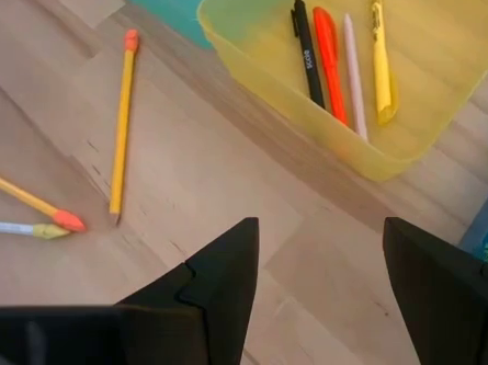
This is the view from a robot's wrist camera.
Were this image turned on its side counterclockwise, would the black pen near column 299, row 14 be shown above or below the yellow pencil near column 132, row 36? Above.
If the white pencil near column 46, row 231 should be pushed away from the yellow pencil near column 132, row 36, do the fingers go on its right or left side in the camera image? Right.
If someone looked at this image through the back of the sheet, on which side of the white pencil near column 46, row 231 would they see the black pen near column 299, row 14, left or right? Left.
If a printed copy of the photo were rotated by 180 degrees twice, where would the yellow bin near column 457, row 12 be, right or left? Right.
